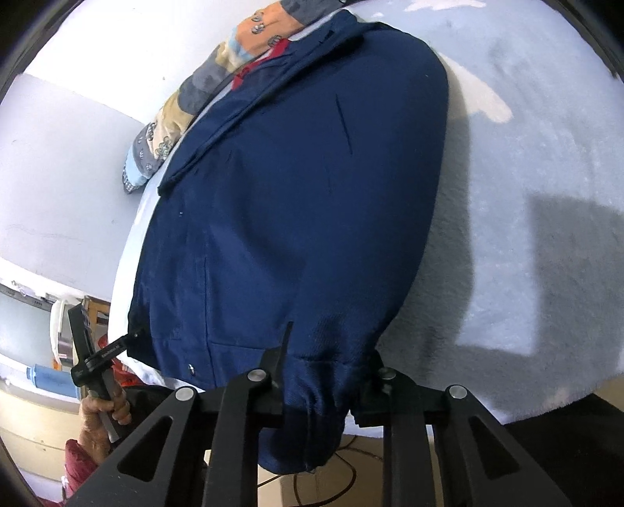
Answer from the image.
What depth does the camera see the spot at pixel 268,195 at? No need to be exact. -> 18 cm
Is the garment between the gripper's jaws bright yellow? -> No, it's dark blue.
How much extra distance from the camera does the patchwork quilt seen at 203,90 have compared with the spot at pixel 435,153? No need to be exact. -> 44 cm
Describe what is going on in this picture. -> A dark blue garment is spread over a light grey-blue cloth surface, and its near end is between the black jaws of a gripper. A rolled or bunched patterned cloth lies behind it. At the left, a person's hand is holding another black device.
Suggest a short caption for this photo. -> Gripper handling a dark blue garment
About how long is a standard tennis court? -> A standard tennis court is about 23.8 metres (78 feet) long.
